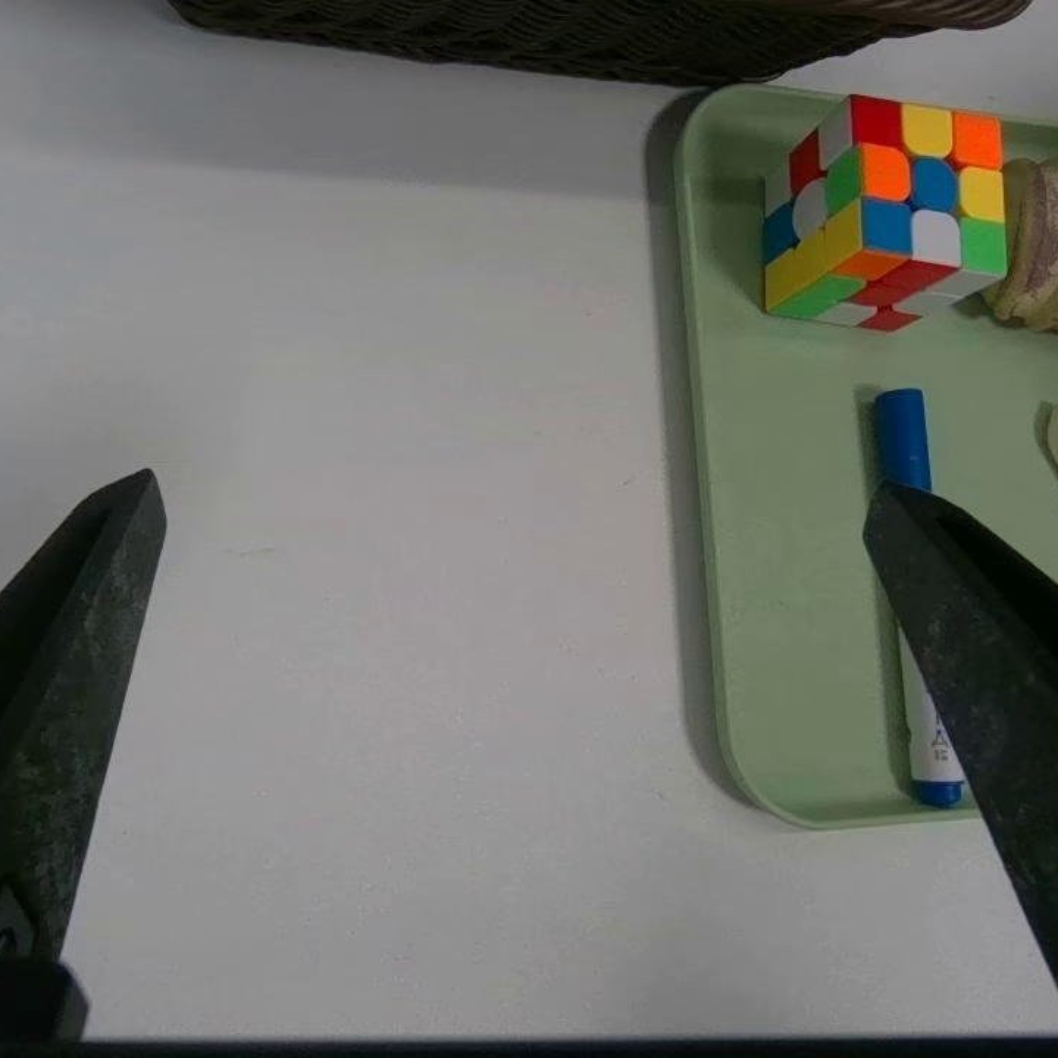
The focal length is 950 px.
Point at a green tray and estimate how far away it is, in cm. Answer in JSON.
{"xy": [788, 376], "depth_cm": 34.5}
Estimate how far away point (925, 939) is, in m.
0.32
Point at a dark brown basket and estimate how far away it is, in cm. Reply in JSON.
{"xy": [670, 41], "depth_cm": 31.9}
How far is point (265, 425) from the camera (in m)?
0.30
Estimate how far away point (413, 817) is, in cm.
29.0
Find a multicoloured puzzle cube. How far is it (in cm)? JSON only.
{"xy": [886, 225], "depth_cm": 29.6}
